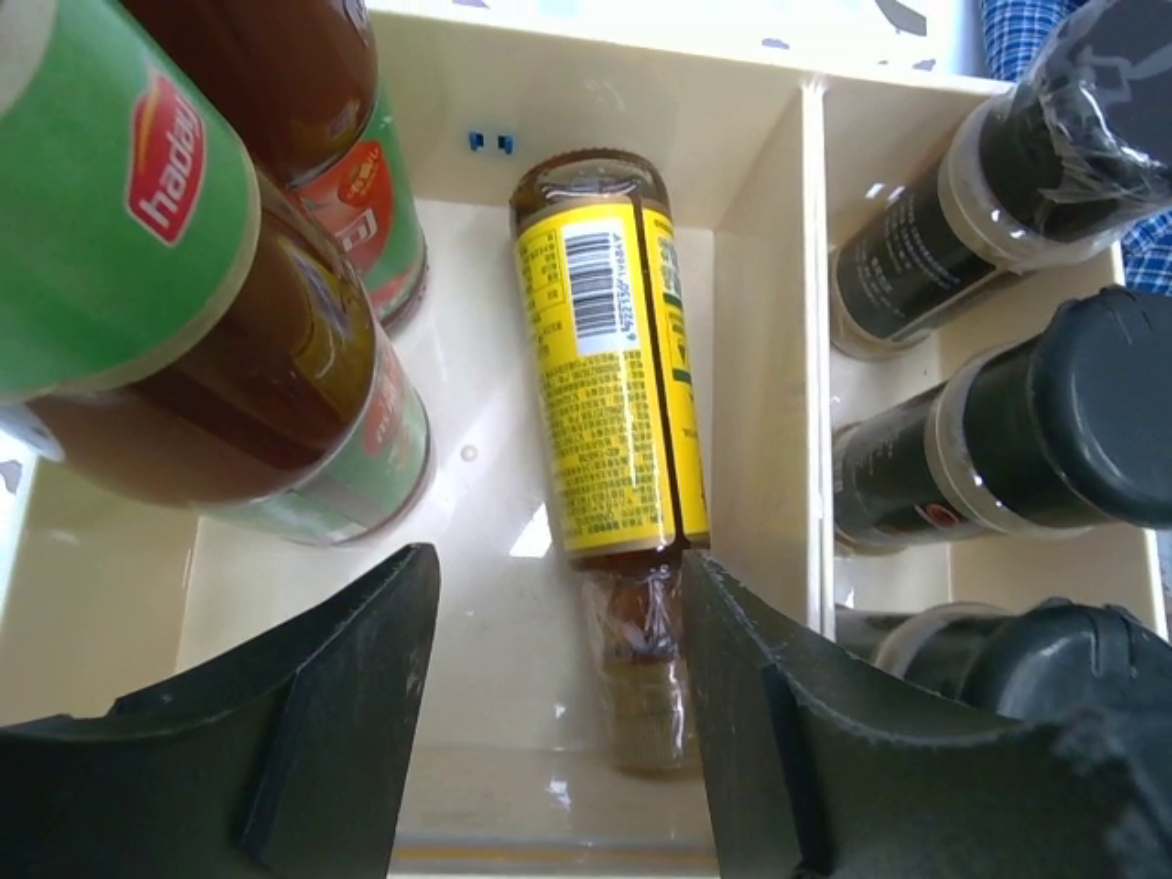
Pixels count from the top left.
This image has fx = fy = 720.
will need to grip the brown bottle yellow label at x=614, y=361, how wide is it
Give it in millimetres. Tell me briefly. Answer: 36 mm, roughly.
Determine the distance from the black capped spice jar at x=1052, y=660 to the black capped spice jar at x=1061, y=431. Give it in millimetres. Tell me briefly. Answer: Roughly 36 mm.
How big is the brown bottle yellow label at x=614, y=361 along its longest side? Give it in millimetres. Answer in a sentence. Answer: It measures roughly 85 mm.
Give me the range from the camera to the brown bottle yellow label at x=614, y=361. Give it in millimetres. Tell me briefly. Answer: About 173 mm from the camera.
